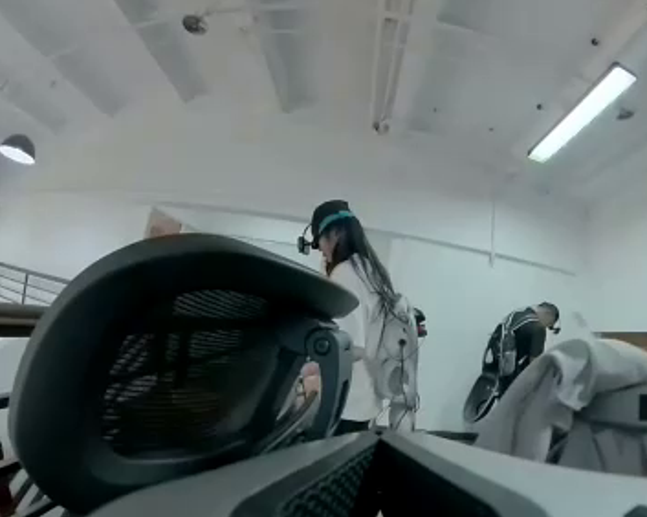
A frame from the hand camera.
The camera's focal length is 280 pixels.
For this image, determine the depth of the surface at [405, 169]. Around 315.8 centimetres
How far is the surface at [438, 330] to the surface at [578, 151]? Around 264.7 centimetres
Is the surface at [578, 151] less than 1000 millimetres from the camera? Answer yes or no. No
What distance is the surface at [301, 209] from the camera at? Around 326.4 centimetres
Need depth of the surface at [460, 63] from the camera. Around 210.3 centimetres
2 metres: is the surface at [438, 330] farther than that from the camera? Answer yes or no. Yes
